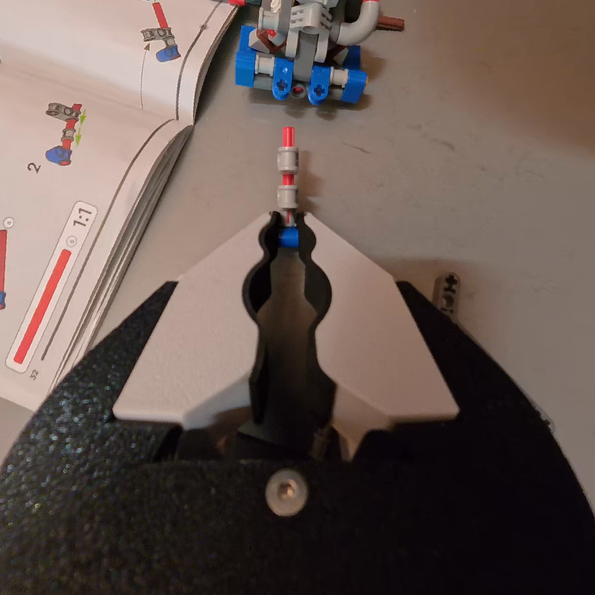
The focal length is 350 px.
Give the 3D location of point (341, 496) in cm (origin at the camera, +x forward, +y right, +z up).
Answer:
(5.4, 0.6, -2.8)

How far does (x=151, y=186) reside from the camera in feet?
0.48

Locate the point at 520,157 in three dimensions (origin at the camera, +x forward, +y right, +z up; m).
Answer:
(0.155, 0.103, 0.065)

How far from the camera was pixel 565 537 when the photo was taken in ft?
0.18

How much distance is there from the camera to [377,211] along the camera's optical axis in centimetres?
15.1

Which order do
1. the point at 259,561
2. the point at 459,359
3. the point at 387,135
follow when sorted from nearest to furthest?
the point at 259,561
the point at 459,359
the point at 387,135

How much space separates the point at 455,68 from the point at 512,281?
108 mm

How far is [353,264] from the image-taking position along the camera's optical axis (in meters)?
0.10

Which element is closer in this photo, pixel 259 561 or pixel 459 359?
pixel 259 561

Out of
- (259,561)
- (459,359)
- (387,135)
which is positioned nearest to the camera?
(259,561)

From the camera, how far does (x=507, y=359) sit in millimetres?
144

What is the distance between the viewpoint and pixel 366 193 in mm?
152

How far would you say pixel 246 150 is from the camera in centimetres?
15.4

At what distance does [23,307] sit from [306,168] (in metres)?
0.13

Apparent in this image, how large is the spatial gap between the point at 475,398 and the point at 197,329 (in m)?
0.06

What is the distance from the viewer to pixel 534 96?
0.16 meters

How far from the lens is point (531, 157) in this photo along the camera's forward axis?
0.15 m

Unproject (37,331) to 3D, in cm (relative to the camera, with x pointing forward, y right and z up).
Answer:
(13.8, -10.3, -1.2)

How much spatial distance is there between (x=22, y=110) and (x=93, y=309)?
0.09 m

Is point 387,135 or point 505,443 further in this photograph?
point 387,135
